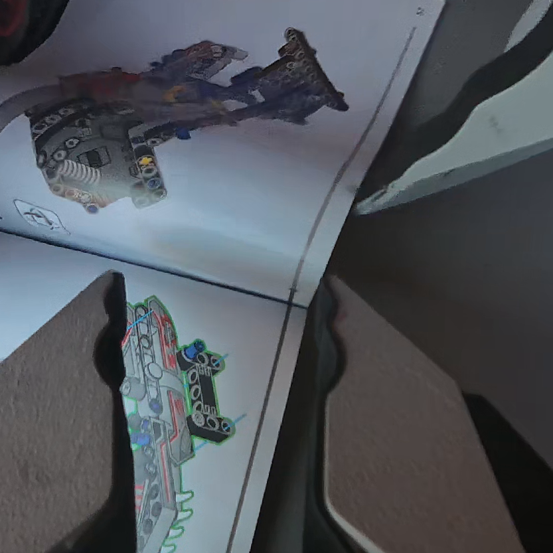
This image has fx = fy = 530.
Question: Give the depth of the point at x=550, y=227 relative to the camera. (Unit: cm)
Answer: 21 centimetres

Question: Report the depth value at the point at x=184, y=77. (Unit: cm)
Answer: 21 centimetres

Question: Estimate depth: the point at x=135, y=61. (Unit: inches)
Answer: 8 inches

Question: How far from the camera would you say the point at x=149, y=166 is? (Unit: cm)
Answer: 16 centimetres

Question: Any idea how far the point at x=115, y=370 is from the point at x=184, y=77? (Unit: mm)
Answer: 136 millimetres

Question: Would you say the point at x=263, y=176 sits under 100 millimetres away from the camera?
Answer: no

